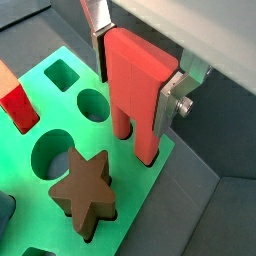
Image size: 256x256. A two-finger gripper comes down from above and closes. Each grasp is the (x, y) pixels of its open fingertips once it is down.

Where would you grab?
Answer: [[50, 225], [122, 172]]

